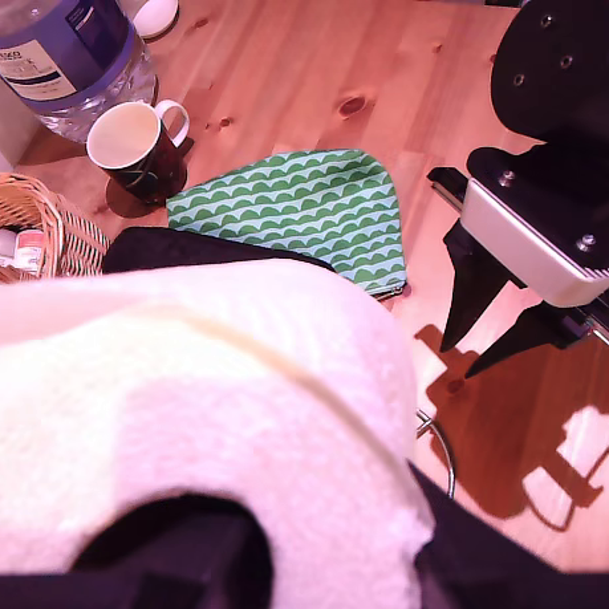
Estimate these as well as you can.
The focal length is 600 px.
How wide is the mug, for grasping purposes? 4 inches
How much is the distance from the mug seen at <129, 145> to the bottle seen at <73, 56>? 4 inches
For this image, determine the depth of the bottle seen at <73, 56>. 24 inches
